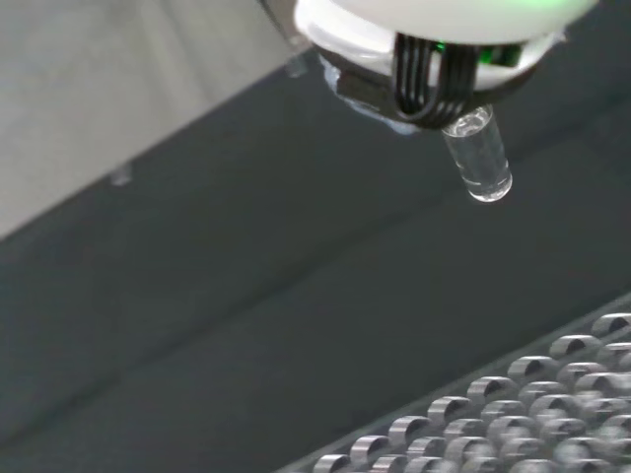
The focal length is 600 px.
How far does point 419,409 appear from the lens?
35.0 cm

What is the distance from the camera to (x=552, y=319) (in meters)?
0.41

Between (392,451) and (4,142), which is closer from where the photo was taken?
(392,451)

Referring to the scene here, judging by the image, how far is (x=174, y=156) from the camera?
2.444 feet

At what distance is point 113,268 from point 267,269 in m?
0.20

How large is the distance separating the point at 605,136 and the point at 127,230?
49.9cm

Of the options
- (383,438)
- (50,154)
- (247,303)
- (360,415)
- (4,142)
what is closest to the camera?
(383,438)

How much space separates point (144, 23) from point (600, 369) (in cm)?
119.9

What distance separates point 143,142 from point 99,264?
18.05 inches

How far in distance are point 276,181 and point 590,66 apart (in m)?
0.31

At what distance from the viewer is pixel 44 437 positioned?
55.6 cm

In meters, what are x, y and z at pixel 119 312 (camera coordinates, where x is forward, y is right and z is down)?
(0.614, -0.201, 0.077)

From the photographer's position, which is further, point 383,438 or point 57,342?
point 57,342

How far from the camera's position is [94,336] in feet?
2.00

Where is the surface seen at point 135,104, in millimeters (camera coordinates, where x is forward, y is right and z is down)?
(1145, -345, -251)

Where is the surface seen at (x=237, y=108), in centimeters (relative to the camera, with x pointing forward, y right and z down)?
(74.4, -10.0, -15.9)

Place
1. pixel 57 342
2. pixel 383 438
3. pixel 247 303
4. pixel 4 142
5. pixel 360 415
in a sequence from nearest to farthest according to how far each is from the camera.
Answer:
pixel 383 438 < pixel 360 415 < pixel 247 303 < pixel 57 342 < pixel 4 142

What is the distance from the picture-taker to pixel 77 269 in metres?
0.69

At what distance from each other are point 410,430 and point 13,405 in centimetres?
43.7

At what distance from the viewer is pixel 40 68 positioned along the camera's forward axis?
1.33m

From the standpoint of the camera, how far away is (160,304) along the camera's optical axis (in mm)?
594

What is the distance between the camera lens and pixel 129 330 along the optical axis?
59.2 centimetres

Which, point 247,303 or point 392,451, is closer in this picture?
point 392,451
